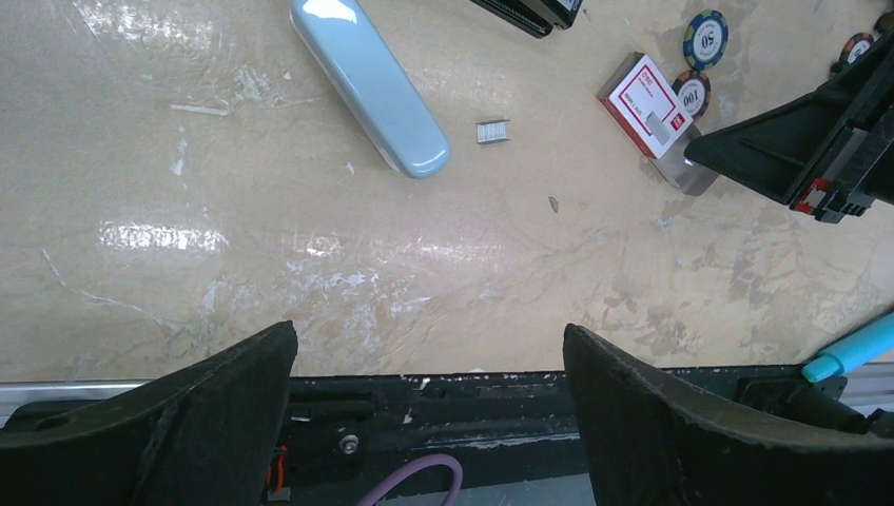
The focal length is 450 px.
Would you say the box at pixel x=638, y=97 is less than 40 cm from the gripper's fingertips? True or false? True.
